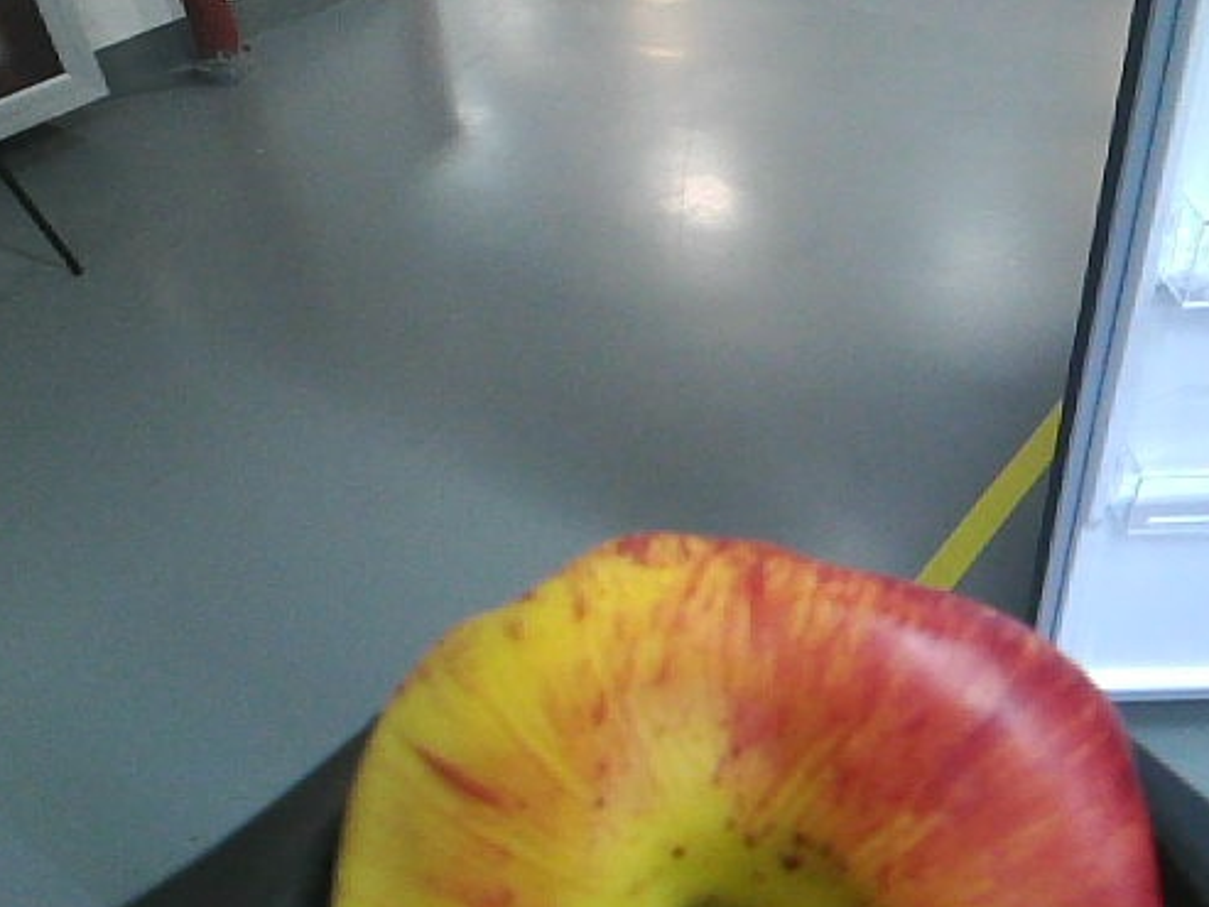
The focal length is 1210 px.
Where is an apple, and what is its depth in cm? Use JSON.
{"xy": [739, 834], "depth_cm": 8.7}
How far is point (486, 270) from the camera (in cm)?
250.0
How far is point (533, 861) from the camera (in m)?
0.084
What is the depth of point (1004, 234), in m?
2.537
